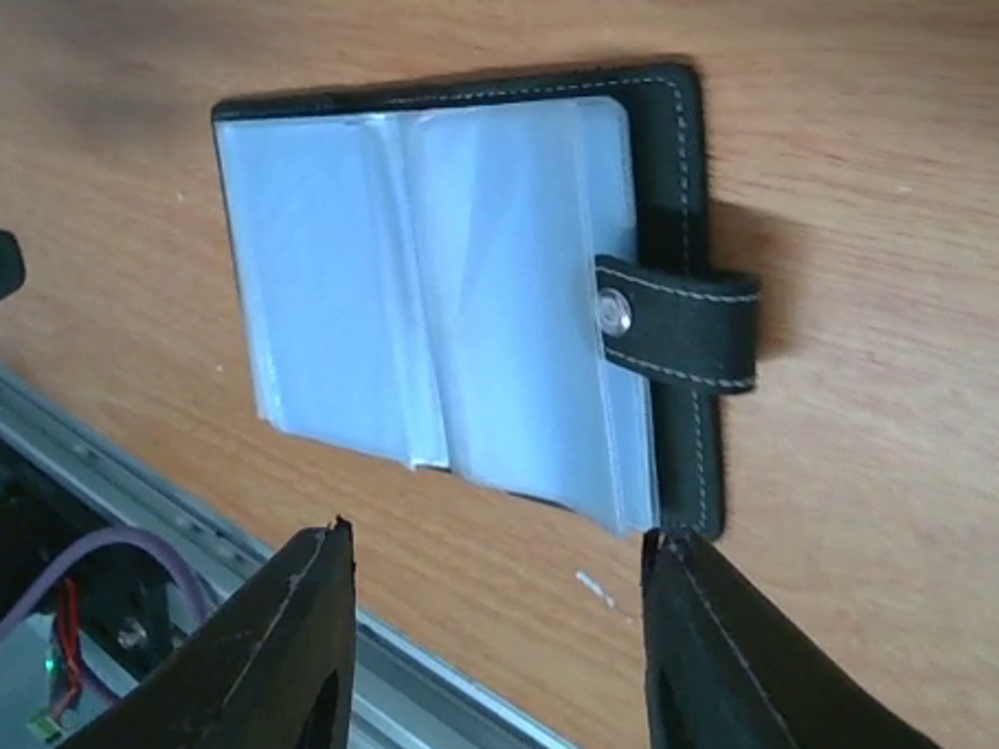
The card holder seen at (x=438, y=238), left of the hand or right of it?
Left

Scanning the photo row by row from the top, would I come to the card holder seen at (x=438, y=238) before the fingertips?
Yes

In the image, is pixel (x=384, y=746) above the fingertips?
No

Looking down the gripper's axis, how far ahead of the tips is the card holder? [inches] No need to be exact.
Approx. 5 inches

